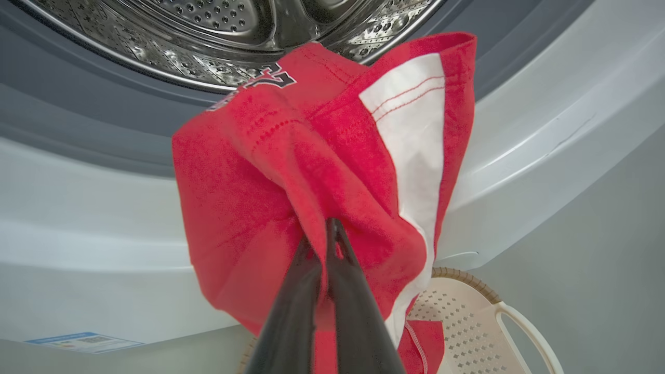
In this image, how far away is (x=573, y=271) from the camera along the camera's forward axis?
1.415 feet

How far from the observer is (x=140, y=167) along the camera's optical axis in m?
0.129

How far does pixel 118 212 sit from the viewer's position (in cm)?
14.6

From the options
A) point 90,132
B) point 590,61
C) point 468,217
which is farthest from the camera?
point 468,217

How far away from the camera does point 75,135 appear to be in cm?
10.9

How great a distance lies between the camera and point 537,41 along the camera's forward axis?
0.130 metres

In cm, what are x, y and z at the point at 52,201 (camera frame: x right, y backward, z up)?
(-14.7, -12.6, -1.0)

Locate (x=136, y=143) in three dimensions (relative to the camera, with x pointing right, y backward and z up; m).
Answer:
(-0.096, -0.123, 0.019)

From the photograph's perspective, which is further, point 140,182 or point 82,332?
point 82,332

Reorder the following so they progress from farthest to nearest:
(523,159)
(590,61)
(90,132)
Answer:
(523,159), (590,61), (90,132)

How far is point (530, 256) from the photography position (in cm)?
44.7

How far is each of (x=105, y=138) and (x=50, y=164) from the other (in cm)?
2.7

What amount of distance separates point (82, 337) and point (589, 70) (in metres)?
0.490

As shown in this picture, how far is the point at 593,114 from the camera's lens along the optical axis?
0.162 meters

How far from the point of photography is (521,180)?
20.1cm

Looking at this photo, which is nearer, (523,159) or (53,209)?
(53,209)

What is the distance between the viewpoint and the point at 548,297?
15.87 inches

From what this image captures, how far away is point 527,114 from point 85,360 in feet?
1.851

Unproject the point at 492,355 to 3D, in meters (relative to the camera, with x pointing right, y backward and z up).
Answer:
(0.185, -0.281, -0.199)

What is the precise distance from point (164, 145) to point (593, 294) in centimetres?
64.0

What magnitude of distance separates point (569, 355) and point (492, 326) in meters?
0.214

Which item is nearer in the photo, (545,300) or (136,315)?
(136,315)

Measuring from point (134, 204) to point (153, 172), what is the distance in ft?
0.098
